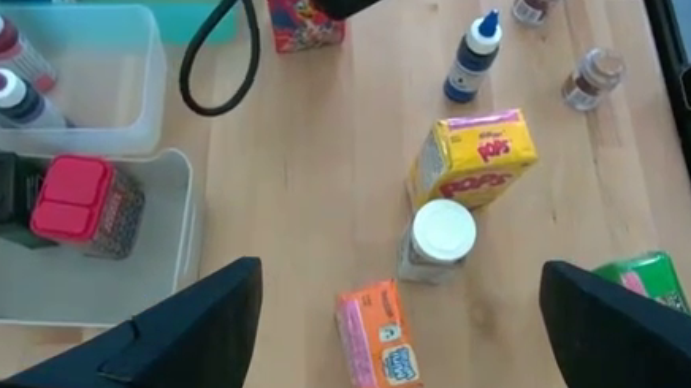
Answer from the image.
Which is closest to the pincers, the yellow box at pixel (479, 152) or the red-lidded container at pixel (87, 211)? yellow box
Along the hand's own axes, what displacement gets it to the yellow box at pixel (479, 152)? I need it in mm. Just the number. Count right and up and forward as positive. [79, -42, 255]
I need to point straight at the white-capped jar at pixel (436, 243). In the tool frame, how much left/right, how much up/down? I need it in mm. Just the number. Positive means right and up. [48, -101]
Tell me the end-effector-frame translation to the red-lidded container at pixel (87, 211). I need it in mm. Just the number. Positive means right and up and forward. [-208, -88, 256]
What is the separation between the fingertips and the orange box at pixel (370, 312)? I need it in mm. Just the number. 222
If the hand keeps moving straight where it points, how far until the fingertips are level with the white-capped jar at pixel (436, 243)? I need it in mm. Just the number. 229
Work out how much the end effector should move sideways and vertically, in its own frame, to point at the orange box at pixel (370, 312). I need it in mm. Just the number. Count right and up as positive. [1, -127]
